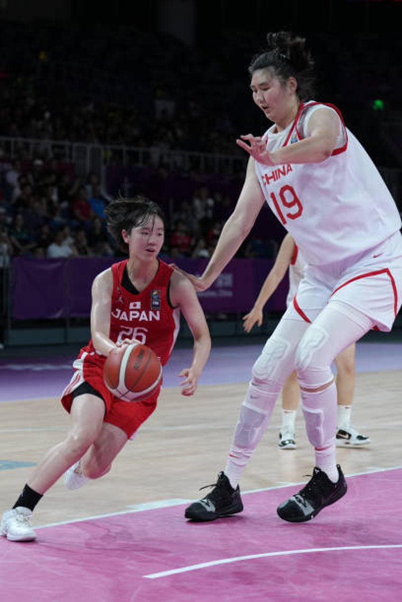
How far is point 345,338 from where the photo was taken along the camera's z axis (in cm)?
558

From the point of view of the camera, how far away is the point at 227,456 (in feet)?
26.2

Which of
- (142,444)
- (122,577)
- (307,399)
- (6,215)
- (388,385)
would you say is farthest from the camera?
(6,215)

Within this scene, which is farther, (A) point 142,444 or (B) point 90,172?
(B) point 90,172

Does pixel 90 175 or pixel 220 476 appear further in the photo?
pixel 90 175

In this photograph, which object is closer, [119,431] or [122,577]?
[122,577]

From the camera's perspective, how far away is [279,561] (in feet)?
16.3

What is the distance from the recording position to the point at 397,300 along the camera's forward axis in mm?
5793

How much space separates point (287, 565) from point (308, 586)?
1.14ft

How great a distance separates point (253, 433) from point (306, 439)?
9.66 ft

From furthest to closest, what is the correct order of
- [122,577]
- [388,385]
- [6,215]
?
1. [6,215]
2. [388,385]
3. [122,577]

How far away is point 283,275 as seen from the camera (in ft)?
26.8

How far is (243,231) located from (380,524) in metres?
1.74

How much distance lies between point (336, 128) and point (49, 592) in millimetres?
2656

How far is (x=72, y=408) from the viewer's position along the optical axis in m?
5.70

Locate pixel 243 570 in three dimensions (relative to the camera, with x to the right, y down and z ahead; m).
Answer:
(0.19, 1.18, 4.79)

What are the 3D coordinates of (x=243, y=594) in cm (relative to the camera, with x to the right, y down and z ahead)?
(17, 118, 443)

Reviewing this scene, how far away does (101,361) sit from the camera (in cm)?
587

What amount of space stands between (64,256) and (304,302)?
12.3 m

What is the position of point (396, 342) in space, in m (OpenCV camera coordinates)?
(3.67, 0.78, 20.66)

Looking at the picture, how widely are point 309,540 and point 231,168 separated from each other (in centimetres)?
2070

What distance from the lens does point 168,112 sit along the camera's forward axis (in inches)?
1125

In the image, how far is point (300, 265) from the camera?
8.62 meters
